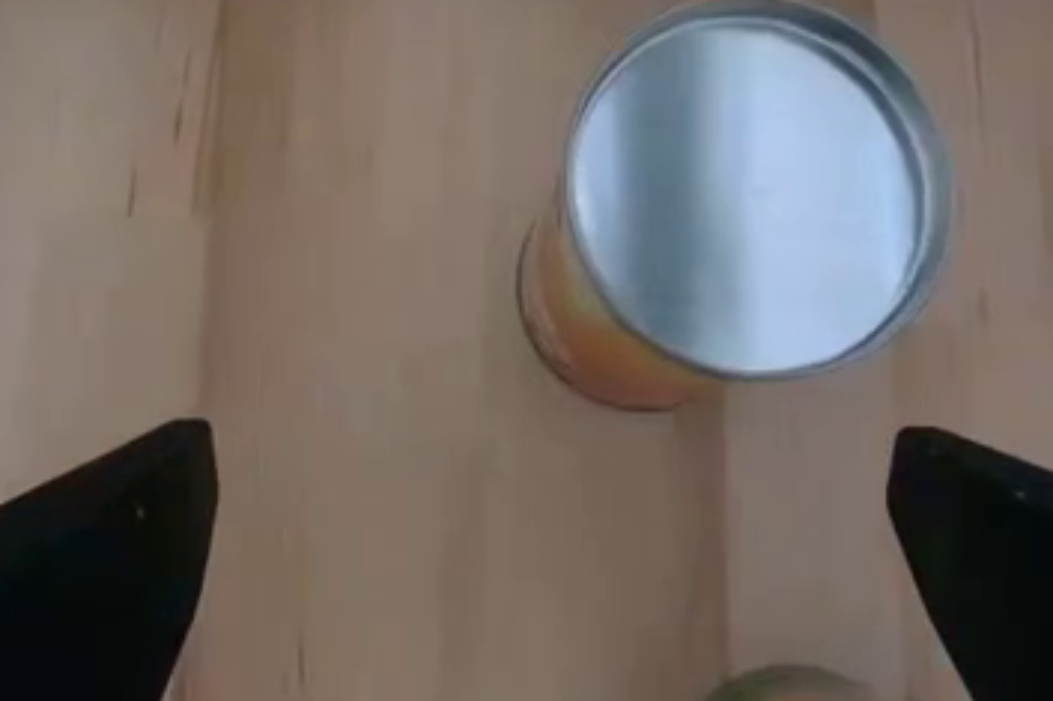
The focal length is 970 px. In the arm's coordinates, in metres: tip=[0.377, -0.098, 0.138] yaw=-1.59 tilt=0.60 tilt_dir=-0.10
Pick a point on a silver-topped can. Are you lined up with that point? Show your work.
Silver-topped can: at (750, 198)
Going straight down, the gripper lands at: (500, 522)
Gap right in the image ≈ 0.037 m
Gap up in the image ≈ 0.051 m
Image right, in the arm's axes = (cos(yaw), sin(yaw)) = (cos(-1.59), sin(-1.59)) = (-0.019, -1.000)
Image up, in the arm's axes = (-sin(yaw), cos(yaw)) = (1.000, -0.019)
Move = gap right × image right + gap up × image up = 0.037 × (-0.019, -1.000) + 0.051 × (1.000, -0.019) = (0.050, -0.038) m
New position = tip + move = (0.377, -0.098) + (0.050, -0.038) = (0.427, -0.136) m
Length of the move = √(0.050² + (-0.038)²) = 0.063 m
Lined up (within 0.02 m)? 0.063 ≥ 0.02, so no
